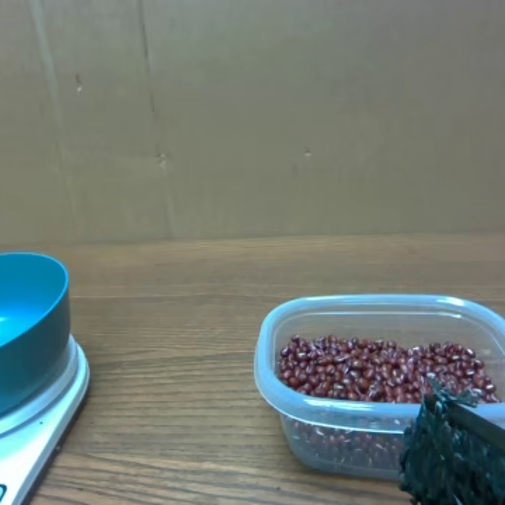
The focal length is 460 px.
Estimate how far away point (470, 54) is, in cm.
49.8
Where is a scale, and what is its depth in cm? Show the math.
Location: (17, 439)
Endpoints: (3, 414), (57, 447)
Apparent size = √((57 − 3)² + (447 − 414)²) = 63 px
True size ≈ 4.4 cm
Depth = focal length × true size ÷ apparent size = 460 × 4.4 ÷ 63 = 32.1 cm
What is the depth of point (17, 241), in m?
0.717
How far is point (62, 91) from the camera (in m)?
0.605
